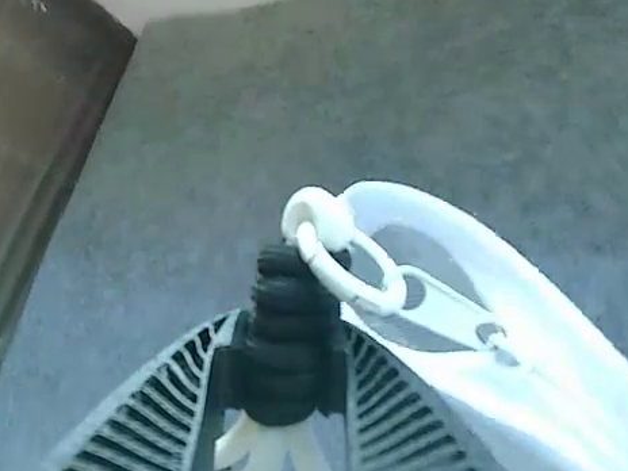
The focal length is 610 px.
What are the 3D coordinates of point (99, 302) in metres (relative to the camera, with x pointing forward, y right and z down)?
(0.564, -0.197, 0.061)

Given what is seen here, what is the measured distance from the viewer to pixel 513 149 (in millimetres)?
380

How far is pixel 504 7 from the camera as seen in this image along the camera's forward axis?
1.391 feet

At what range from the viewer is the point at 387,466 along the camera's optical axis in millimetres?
87

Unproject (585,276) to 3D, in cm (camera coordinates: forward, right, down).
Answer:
(32.9, 14.6, 2.2)

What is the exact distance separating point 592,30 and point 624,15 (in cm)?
1.9

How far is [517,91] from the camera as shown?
15.49 inches

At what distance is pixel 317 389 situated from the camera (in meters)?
0.117

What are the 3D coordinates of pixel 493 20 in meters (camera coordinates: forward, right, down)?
(0.425, 0.126, -0.151)

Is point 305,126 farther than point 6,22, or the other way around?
point 6,22

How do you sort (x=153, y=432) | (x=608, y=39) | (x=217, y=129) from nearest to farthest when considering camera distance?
1. (x=153, y=432)
2. (x=608, y=39)
3. (x=217, y=129)

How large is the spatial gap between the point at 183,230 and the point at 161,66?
21.6 cm

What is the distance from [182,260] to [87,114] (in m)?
0.292

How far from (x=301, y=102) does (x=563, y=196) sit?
0.237m

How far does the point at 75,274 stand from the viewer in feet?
1.977

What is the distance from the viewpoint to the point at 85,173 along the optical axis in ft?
2.162

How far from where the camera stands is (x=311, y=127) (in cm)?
48.9

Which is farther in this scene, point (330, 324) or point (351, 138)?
point (351, 138)

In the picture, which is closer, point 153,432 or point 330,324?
point 153,432

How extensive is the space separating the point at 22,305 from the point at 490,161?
1.741 ft

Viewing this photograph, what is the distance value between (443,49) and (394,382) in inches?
15.05

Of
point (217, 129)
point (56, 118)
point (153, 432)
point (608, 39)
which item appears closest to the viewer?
point (153, 432)

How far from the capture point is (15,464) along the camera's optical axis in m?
0.551
